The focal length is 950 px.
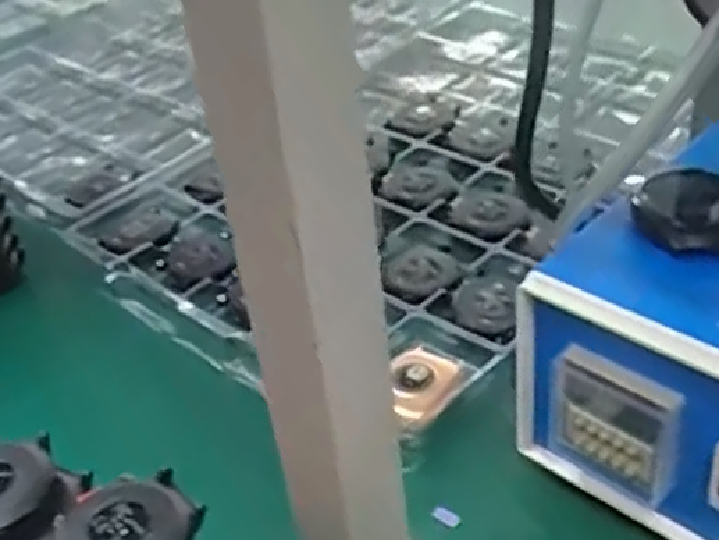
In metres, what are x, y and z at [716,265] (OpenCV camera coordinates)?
(0.138, -0.002, 0.367)

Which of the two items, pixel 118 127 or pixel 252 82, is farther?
pixel 118 127

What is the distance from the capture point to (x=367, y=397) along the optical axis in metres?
0.306

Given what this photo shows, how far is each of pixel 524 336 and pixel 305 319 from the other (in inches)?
5.81

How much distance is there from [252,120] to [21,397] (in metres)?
0.470

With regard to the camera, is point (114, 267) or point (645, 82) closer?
point (114, 267)

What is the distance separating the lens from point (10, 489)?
1.148 ft

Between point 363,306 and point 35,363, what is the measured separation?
396 mm

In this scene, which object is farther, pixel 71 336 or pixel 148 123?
pixel 148 123

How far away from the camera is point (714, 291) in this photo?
35.5 cm

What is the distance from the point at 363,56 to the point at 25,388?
36.2cm

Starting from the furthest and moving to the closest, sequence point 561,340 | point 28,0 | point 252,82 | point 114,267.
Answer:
point 28,0 > point 114,267 > point 561,340 > point 252,82

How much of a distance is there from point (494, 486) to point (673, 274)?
131 millimetres

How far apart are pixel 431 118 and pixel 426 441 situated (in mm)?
315

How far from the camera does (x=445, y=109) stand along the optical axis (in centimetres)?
70.5

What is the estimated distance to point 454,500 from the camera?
43.0 cm

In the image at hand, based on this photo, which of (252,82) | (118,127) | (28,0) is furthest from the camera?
(28,0)

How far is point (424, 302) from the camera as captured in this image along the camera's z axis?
20.44 inches

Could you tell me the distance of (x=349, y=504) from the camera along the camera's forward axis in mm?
322

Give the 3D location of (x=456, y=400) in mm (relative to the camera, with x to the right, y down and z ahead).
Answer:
(47, 63, 457)

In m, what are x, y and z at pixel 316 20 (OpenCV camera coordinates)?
(-0.011, -0.061, 0.233)

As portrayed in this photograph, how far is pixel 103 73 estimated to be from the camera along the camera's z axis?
858mm

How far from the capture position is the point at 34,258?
24.06 inches
